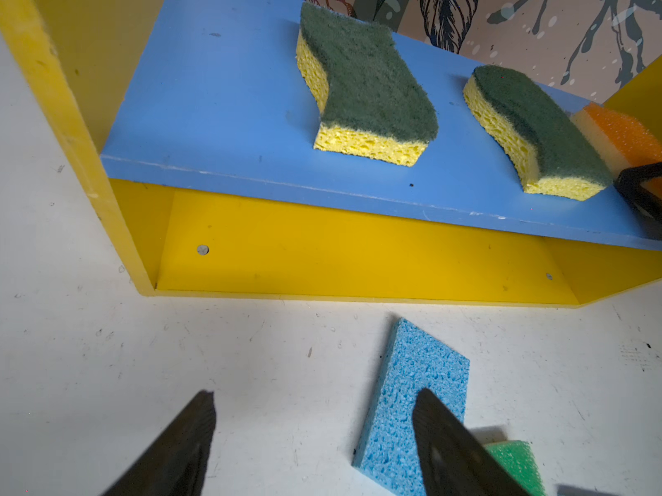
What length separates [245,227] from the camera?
26.1cm

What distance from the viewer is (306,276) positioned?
0.859 feet

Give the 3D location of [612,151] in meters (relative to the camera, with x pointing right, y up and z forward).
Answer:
(0.248, 0.080, 0.263)

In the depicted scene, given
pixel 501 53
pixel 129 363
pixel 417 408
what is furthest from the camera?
pixel 501 53

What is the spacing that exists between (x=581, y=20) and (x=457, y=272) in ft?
1.66

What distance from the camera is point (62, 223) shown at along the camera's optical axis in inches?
8.55

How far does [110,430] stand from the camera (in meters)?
0.17

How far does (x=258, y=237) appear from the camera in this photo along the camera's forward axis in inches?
10.29

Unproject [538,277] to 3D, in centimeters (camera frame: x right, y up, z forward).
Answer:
(26.3, -3.5, 37.8)

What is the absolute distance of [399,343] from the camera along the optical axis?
260 millimetres

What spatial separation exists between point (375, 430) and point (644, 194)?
0.902 feet

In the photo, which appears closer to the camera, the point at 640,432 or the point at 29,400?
the point at 29,400

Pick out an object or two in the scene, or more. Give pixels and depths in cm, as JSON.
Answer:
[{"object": "desk", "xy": [45, 365], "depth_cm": 17.5}, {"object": "light blue sponge", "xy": [424, 369], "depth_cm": 25.7}]

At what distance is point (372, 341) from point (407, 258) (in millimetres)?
96

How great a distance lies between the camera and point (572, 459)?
28.6cm

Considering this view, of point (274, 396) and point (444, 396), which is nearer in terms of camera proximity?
point (274, 396)

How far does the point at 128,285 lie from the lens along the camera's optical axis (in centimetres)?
21.5

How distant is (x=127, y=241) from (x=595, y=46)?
786 mm
